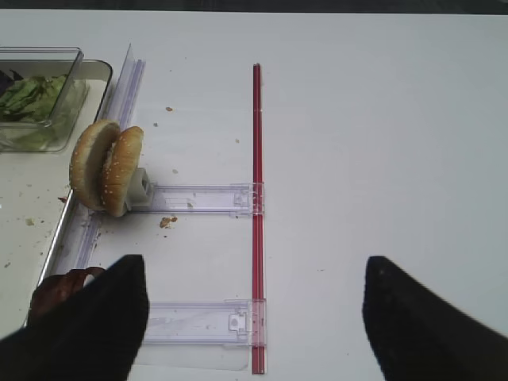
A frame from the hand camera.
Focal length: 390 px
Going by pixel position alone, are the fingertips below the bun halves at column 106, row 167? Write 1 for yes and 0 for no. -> 1.
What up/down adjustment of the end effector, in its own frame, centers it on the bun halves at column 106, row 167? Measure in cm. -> Shift 4.3 centimeters down.
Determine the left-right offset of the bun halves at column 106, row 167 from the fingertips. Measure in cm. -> For the bun halves at column 106, row 167: 13.1 centimeters left.
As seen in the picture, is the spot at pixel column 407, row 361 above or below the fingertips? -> In the picture, the spot at pixel column 407, row 361 is below the fingertips.
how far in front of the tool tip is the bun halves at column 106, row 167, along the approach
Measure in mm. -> Roughly 227 millimeters ahead of the tips.
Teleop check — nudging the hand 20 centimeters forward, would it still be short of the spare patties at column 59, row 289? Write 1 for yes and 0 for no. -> 0
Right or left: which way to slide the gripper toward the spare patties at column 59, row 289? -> The answer is left.
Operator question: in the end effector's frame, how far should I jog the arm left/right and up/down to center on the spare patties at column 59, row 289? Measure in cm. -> You'd move 14.5 centimeters left and 10.9 centimeters down.
